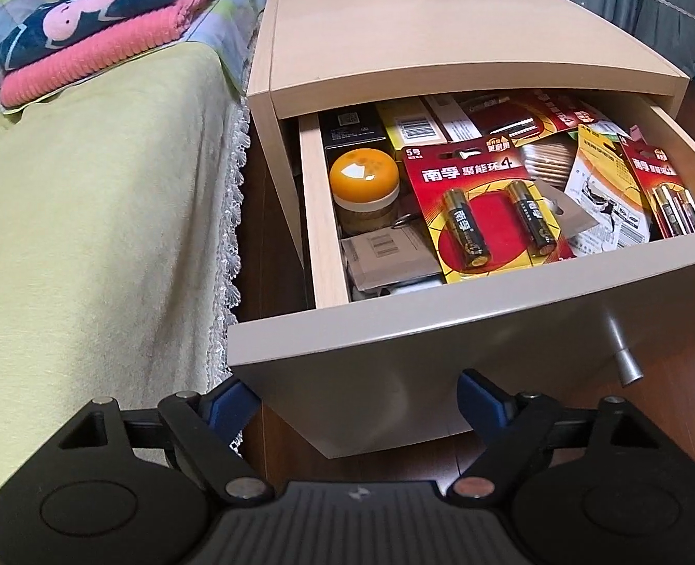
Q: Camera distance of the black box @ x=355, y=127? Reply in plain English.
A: That's 0.252 meters.
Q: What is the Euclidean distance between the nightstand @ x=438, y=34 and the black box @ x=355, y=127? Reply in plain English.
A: ~0.114 meters
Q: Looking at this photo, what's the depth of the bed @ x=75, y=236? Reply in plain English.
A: It's 0.283 meters away.
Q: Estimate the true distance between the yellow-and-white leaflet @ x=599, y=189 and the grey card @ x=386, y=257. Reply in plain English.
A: About 0.164 meters apart.
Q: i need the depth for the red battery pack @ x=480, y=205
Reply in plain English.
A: Looks like 0.219 meters.
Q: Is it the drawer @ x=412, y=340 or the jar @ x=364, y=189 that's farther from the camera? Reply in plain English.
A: The jar is further away.
